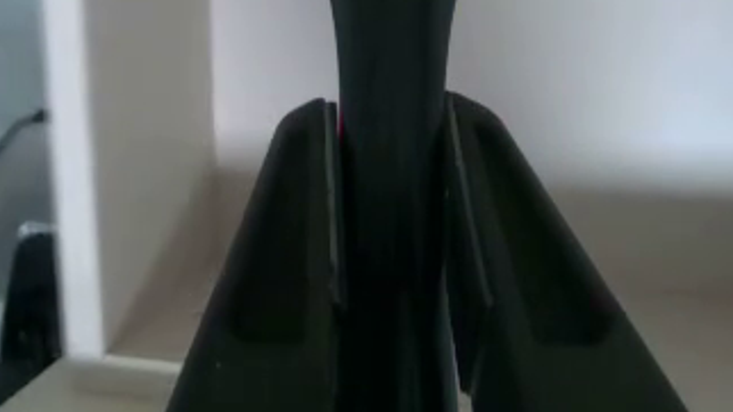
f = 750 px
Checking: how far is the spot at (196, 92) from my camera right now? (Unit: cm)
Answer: 40.7 cm
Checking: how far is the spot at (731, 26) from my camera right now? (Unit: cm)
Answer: 39.1 cm
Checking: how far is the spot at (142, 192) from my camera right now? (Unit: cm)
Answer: 35.8 cm
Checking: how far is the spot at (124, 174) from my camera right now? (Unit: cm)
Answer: 34.0 cm
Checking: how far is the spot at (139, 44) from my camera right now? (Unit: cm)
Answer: 34.3 cm
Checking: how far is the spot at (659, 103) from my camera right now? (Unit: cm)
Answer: 40.8 cm
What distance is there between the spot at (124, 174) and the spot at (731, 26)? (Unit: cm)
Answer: 31.9 cm
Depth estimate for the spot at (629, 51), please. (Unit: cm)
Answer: 40.3 cm
